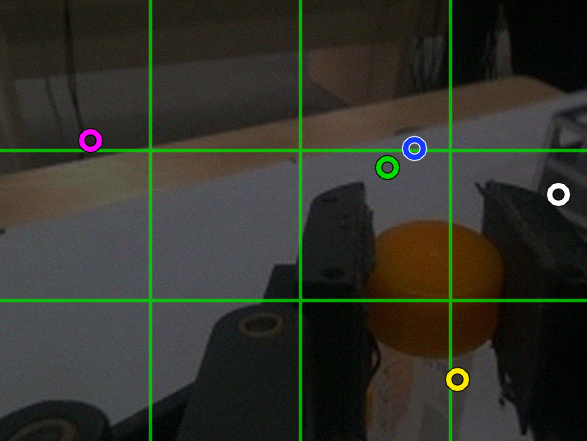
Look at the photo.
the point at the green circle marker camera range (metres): 0.46
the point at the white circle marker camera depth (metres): 0.39
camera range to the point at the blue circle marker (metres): 0.48
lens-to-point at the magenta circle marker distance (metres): 1.94
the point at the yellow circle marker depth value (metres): 0.09
